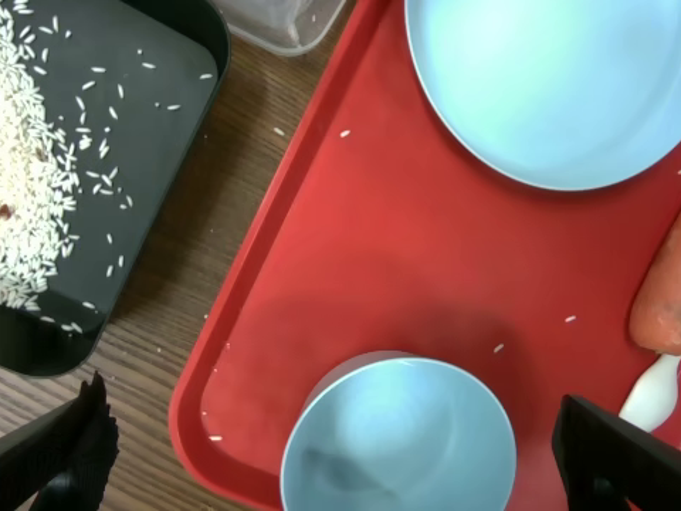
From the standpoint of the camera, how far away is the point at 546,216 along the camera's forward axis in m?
0.27

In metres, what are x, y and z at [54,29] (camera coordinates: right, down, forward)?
(-0.141, -0.111, 0.222)

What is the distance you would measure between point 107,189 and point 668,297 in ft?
1.02

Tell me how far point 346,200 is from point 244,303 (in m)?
0.08

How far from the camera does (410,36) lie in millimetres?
236

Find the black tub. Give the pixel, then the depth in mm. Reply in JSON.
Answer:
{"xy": [149, 85], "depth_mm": 232}

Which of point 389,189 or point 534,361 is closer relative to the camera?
point 389,189

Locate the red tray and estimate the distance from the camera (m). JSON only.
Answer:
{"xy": [348, 227], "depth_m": 0.256}

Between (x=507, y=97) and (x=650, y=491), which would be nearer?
(x=650, y=491)

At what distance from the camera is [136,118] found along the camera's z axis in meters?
0.23

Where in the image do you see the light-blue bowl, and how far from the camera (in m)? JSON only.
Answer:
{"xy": [397, 440], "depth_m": 0.271}

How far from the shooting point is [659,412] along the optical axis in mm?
288

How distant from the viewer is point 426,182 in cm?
25.9

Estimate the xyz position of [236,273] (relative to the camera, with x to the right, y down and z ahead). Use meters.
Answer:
(-0.054, 0.009, 0.237)

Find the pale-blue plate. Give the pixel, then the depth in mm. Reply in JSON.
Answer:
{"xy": [575, 78], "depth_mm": 263}

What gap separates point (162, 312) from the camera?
24.9cm

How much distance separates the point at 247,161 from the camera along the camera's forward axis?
246 mm

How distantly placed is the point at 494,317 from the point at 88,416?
0.23 metres

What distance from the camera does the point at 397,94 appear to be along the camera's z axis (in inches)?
9.89

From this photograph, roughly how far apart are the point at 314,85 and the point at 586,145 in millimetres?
160

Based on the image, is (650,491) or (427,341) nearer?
(650,491)
